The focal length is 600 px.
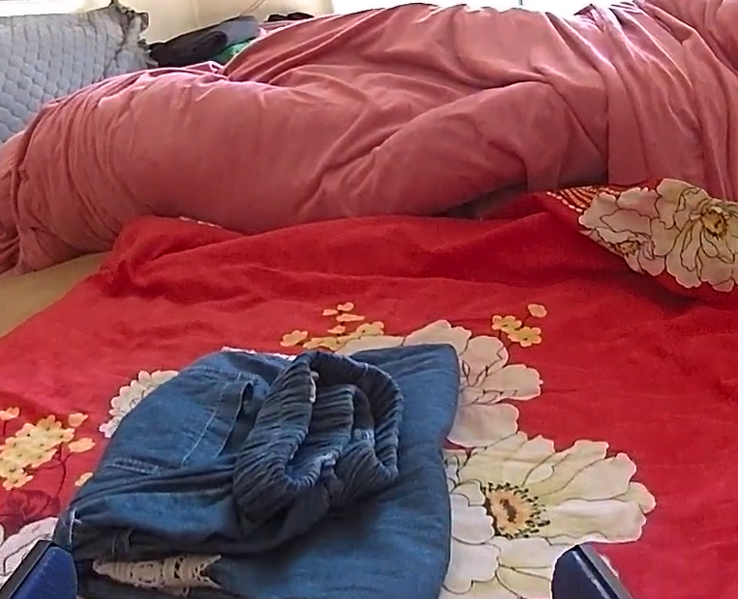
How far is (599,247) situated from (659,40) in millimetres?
284

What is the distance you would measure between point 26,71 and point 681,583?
5.995 feet

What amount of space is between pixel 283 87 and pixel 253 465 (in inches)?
22.84

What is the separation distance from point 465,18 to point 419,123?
0.224 meters

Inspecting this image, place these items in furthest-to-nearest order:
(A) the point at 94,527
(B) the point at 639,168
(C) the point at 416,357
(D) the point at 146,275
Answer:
1. (D) the point at 146,275
2. (B) the point at 639,168
3. (C) the point at 416,357
4. (A) the point at 94,527

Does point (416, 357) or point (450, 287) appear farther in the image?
point (450, 287)

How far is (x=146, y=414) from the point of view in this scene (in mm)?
316

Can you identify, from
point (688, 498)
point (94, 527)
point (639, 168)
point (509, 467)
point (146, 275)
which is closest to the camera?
point (94, 527)

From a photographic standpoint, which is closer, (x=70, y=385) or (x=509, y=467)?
(x=509, y=467)

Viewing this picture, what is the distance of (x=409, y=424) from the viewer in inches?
12.61

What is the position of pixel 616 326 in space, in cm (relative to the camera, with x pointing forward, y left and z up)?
(45.9, -20.4, -1.7)

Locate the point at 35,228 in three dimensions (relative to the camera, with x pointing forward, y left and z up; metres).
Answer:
(0.840, 0.526, 0.130)

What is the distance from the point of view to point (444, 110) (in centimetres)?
60.9

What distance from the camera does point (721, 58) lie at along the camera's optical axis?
1.750 ft

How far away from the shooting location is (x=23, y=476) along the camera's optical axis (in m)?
0.350

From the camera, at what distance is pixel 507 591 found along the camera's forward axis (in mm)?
232

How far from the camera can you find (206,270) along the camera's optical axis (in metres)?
0.628

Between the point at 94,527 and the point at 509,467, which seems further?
the point at 509,467

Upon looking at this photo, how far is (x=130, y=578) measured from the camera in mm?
236

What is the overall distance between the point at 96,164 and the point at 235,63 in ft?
0.849

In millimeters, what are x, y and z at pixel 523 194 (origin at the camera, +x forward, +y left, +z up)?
(606, -163, 113)

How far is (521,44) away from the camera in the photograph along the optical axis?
2.150ft

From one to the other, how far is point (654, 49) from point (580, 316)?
336 millimetres
